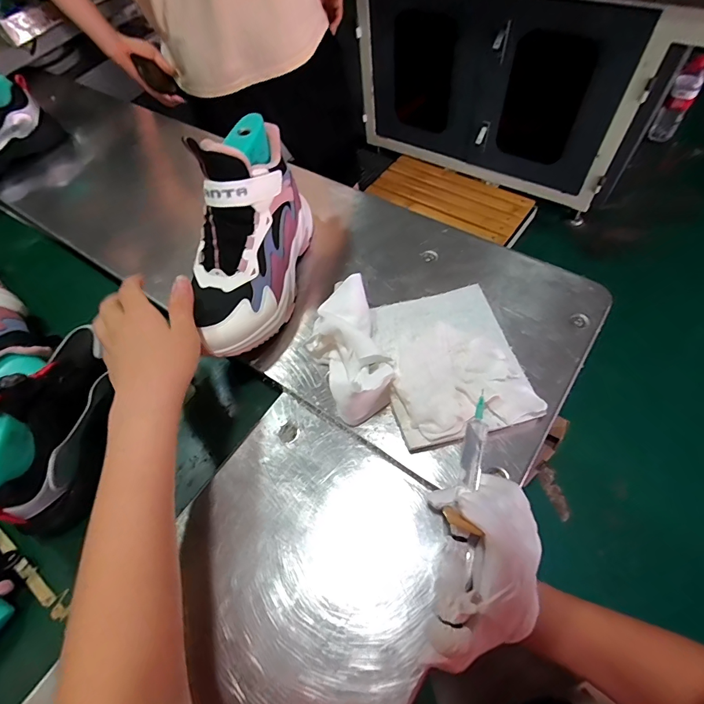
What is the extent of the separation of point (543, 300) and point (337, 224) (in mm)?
274

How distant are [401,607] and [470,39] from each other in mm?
1544

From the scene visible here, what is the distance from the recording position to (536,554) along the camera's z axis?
0.31m

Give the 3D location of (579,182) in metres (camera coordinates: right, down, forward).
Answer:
(0.797, -0.594, 1.380)

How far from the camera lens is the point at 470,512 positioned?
0.920 feet

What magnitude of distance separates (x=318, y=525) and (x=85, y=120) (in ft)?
3.21

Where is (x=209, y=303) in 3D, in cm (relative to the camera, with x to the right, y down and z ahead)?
(-14.5, -5.0, 40.0)

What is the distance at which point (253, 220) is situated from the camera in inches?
16.06

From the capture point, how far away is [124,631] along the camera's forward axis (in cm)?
22.3

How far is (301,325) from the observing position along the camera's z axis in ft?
1.49

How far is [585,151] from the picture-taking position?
128.9 centimetres

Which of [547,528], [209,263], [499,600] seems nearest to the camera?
[499,600]

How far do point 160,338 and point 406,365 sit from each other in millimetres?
220

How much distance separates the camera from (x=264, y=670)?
0.29 meters

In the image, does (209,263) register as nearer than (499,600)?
No

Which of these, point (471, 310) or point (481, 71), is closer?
point (471, 310)

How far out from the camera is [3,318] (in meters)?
0.48

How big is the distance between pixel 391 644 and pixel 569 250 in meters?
1.76

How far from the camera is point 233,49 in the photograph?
28.56 inches

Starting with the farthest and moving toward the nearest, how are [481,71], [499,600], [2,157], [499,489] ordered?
1. [481,71]
2. [2,157]
3. [499,489]
4. [499,600]

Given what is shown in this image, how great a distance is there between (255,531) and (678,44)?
1450 mm

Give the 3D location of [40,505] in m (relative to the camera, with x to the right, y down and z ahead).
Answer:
(-0.287, 0.141, 0.362)

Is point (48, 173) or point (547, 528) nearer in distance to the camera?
point (48, 173)
